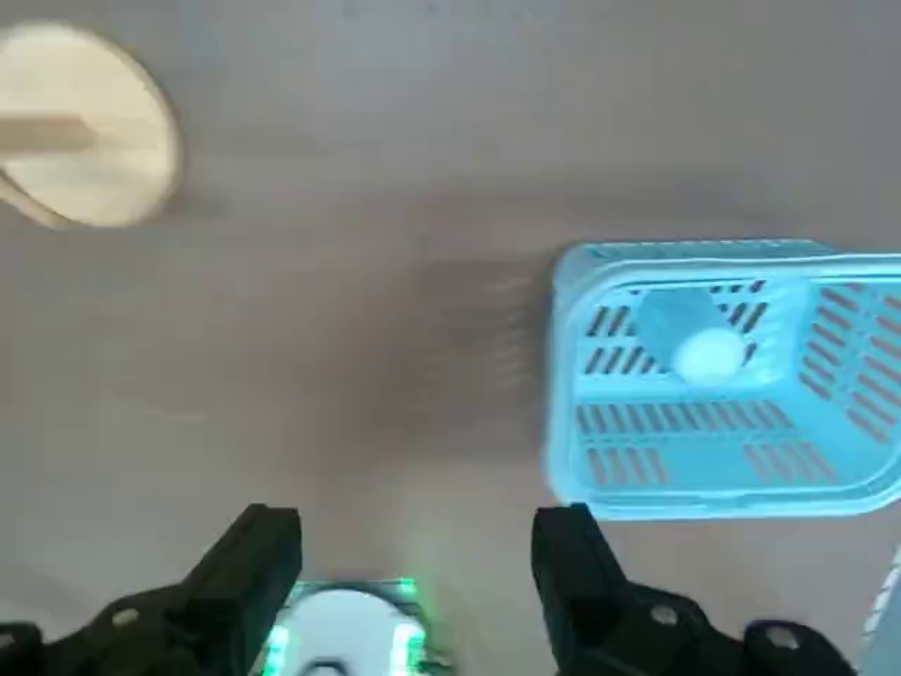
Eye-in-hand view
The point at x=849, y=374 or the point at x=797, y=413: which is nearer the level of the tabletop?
point at x=797, y=413
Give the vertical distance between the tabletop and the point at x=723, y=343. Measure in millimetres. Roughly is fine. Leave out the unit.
88
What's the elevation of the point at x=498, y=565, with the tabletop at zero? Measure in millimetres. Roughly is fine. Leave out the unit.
0
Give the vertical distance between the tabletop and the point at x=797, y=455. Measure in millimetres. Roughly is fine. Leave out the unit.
95
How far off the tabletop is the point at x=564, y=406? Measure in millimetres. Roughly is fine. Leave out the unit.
144
